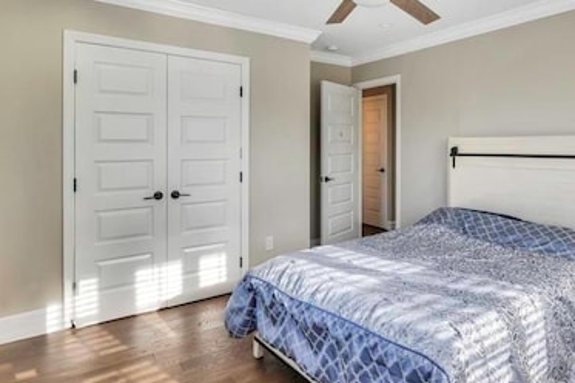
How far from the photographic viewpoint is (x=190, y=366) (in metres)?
2.87

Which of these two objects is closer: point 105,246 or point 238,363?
point 238,363

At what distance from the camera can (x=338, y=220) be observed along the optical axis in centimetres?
508

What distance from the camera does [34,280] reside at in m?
3.41

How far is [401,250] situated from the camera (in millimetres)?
2967

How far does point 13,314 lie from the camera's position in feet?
11.1

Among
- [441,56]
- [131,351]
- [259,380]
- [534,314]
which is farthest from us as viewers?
[441,56]

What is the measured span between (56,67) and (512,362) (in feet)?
11.2

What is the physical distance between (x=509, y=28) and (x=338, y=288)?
9.10ft

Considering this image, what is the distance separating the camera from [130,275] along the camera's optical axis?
12.1 feet

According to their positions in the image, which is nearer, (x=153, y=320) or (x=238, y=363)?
(x=238, y=363)

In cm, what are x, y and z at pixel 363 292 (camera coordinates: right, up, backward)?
(39, -49, -214)

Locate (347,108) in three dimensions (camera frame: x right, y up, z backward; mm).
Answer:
(749, 1005, -4990)

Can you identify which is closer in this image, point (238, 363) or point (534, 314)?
point (534, 314)

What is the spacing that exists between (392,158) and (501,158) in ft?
6.84

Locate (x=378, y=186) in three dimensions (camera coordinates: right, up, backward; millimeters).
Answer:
(1376, 92, -6158)

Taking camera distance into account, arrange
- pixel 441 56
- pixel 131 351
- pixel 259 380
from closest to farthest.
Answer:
pixel 259 380
pixel 131 351
pixel 441 56

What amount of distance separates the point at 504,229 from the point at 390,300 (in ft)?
5.09

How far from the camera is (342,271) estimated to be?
2490 millimetres

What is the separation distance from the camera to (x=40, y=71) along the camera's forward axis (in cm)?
321

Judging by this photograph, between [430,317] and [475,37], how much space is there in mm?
2921

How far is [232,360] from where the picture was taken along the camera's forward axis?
114 inches

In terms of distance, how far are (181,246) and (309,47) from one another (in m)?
2.28
